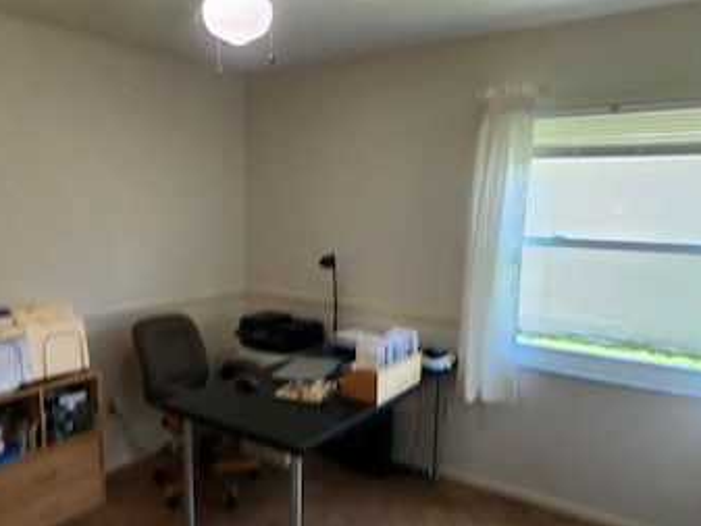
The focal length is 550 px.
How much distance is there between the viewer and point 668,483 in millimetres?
2703

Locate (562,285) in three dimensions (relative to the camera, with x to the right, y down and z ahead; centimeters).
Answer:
(106, 12, 293)

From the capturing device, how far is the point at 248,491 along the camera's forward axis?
2.96 metres

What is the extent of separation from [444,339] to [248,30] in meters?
2.12

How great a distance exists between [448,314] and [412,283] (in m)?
0.27

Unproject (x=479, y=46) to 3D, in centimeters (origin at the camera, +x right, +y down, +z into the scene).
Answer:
(65, -113, 298)

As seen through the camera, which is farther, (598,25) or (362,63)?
(362,63)

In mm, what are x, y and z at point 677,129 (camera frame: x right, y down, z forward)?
(1424, -587, 2624)

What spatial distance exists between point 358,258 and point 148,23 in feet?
5.74

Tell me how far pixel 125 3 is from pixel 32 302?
152cm

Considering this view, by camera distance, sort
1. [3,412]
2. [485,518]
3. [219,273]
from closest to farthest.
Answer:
[3,412], [485,518], [219,273]

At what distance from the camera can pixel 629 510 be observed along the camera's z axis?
2801mm

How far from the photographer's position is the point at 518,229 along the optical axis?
9.39 feet

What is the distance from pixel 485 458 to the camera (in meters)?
3.14

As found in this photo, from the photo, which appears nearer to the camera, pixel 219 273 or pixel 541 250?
pixel 541 250

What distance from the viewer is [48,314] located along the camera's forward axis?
100 inches

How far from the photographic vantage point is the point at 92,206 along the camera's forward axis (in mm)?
2877

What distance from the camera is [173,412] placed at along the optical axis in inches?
86.9

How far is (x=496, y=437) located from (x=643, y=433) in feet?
2.29

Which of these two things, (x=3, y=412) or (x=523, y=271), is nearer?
(x=3, y=412)

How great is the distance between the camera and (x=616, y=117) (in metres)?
2.74

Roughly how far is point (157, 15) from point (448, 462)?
9.28ft

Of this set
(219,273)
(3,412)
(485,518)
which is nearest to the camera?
(3,412)
